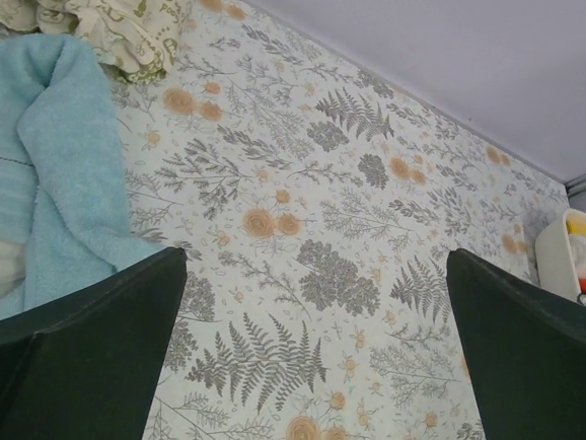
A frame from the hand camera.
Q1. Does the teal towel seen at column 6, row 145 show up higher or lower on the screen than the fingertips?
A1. In the image, the teal towel seen at column 6, row 145 appears higher than the fingertips.

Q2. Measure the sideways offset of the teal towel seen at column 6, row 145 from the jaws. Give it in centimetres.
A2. To line the gripper up with the teal towel seen at column 6, row 145, it needs to move 26.9 centimetres left.

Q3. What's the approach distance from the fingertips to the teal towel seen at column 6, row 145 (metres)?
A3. Along the gripper's pointing direction, the teal towel seen at column 6, row 145 lies ahead of the fingertips by 0.192 metres.

